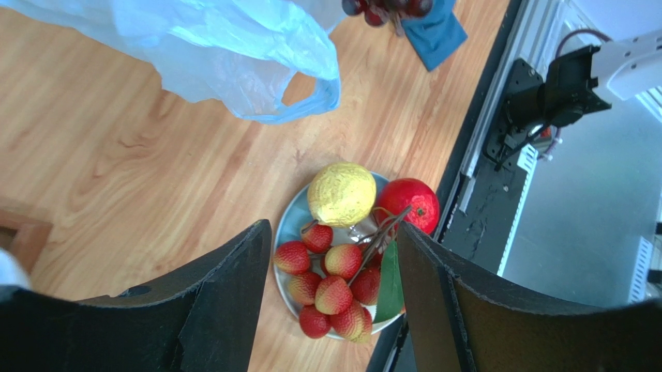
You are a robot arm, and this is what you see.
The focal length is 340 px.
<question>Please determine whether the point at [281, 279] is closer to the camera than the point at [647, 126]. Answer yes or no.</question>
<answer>Yes.</answer>
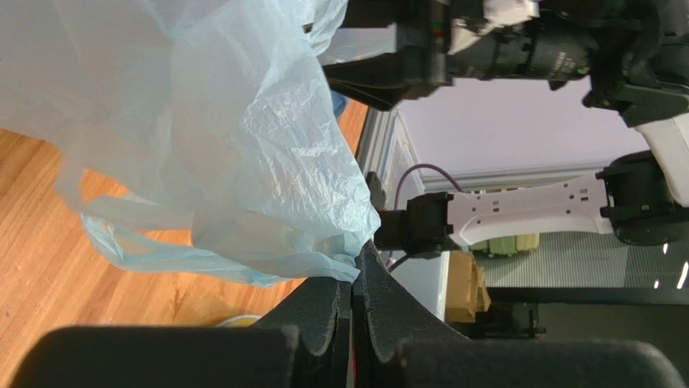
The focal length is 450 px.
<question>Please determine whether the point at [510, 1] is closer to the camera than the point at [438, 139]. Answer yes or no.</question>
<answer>Yes.</answer>
